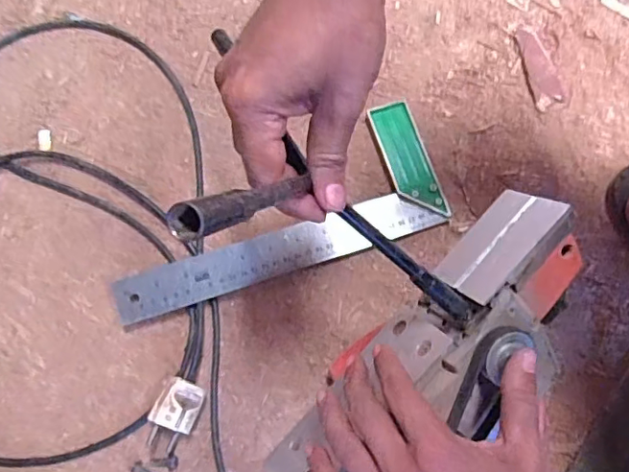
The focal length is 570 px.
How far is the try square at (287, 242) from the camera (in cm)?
51.4
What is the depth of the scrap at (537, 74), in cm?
56.3
